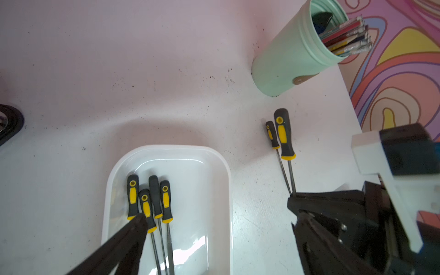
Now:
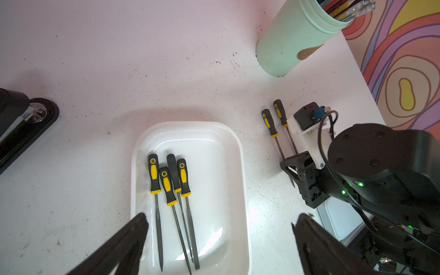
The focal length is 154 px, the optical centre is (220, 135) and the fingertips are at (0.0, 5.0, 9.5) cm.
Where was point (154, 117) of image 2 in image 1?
[137, 132]
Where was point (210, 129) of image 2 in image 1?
[198, 152]
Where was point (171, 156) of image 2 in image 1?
[153, 179]
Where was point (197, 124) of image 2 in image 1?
[185, 148]
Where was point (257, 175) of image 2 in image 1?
[244, 198]
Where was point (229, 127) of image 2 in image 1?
[219, 151]
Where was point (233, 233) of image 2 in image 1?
[214, 261]
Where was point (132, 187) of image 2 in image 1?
[105, 213]
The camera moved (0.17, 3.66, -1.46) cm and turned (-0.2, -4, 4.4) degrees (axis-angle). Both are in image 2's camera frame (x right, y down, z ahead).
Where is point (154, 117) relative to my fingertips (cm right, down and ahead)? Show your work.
Match in image 1: (137, 132)
Lens distortion: small
Corrected for the turn = (137, 132) rotated by (0.2, 4, -4.4) degrees = (150, 137)
Shift in y = 137 - 117 = 20 px
Pixels from centre = 137 - 135 = 2 px
Depth = (focal length · move down - pixels from centre · move ahead) / shift = (154 · 3.66 - 2 · (-1.46)) / 20 = (563.64 - (-2.92)) / 20 = 566.56 / 20 = 28.3 cm
Right of the camera ≈ -12.3 cm
Down from the camera ≈ -3.1 cm
From the fingertips = (right, down, depth) - fingertips = (-12.3, -3.1, 28.3) - (0.0, 5.0, 9.5) = (-12.3, -8.1, 18.8) cm
Between the fingers? no
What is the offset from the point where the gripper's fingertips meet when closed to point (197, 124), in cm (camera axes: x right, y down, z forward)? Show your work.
Match in image 1: (185, 148)
Lens distortion: small
Corrected for the turn = (185, 148) rotated by (0.2, 4, -4.4) degrees = (197, 149)
Shift in y = 149 - 124 = 25 px
Pixels from centre = 149 - 135 = 14 px
Depth = (focal length · move down - pixels from centre · move ahead) / shift = (154 · 3.66 - 14 · (-1.46)) / 25 = (563.64 - (-20.44)) / 25 = 584.08 / 25 = 23.4 cm
Right of the camera = (x - centre x) · depth / focal length = (197 - 220) · 23.4 / 154 = -3.5 cm
Down from the camera = (y - centre y) · depth / focal length = (124 - 135) · 23.4 / 154 = -1.7 cm
From the fingertips = (right, down, depth) - fingertips = (-3.5, -1.7, 23.4) - (0.0, 5.0, 9.5) = (-3.5, -6.7, 13.9) cm
Between the fingers? no
